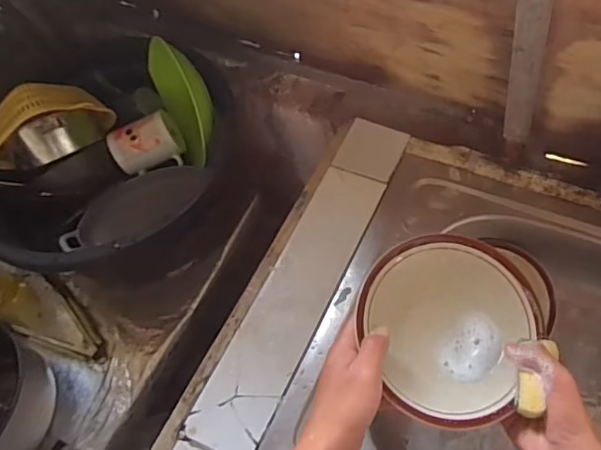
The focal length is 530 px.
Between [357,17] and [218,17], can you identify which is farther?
[218,17]

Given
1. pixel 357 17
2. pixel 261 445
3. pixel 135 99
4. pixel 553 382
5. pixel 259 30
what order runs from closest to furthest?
pixel 553 382, pixel 261 445, pixel 357 17, pixel 259 30, pixel 135 99

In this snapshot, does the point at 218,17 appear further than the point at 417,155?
Yes

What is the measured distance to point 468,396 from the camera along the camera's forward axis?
47.5cm

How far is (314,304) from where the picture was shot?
2.312 feet

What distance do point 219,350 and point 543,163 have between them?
1.688 ft

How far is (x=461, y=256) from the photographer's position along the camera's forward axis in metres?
0.522

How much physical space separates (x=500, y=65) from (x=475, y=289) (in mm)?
292

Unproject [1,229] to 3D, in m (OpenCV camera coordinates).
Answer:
(-0.444, 0.004, 0.922)

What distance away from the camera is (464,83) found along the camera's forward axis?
699mm

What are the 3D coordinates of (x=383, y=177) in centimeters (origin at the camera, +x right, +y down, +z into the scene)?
(12.7, -7.2, 77.5)

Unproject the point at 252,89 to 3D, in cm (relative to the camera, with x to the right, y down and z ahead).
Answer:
(-7.4, -23.8, 95.1)

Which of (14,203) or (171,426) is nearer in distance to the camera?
(171,426)

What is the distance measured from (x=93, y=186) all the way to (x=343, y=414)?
67.1cm

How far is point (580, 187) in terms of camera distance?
701 mm

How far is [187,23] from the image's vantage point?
0.997 m

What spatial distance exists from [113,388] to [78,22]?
641 millimetres

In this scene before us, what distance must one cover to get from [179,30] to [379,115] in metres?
0.422

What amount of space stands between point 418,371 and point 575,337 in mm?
324

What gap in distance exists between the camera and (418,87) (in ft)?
2.505

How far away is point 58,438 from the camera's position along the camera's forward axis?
884 mm

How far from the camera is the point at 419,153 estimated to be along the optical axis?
77.9 centimetres

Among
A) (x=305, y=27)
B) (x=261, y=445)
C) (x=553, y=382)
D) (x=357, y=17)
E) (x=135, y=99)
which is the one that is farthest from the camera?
(x=135, y=99)
